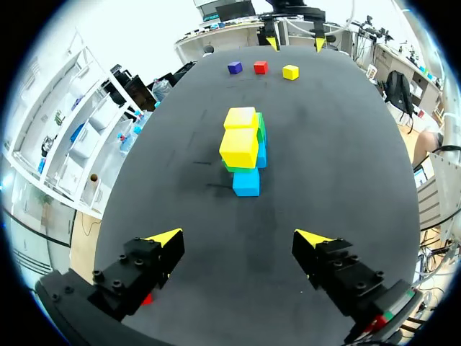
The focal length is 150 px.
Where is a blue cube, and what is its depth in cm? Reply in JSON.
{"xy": [245, 185], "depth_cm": 18.4}
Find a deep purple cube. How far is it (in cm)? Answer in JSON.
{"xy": [234, 68], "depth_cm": 36.4}
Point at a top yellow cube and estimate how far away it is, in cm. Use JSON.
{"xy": [240, 118], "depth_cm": 15.5}
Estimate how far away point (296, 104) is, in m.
0.268
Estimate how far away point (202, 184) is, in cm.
23.5
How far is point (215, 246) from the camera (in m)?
0.187
